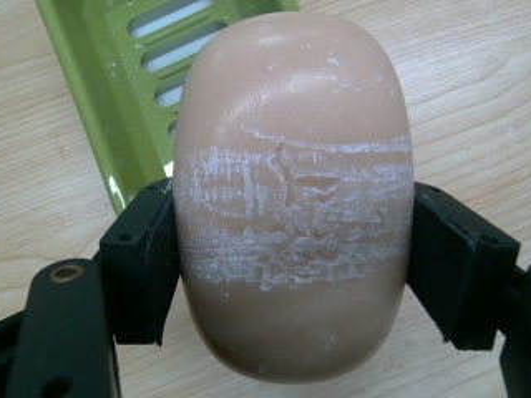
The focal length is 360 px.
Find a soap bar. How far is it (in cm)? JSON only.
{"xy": [294, 165], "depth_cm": 6.5}
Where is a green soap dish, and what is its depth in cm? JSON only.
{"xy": [128, 43], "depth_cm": 16.5}
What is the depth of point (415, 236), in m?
0.08
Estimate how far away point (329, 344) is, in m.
0.07
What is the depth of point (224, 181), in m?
0.07
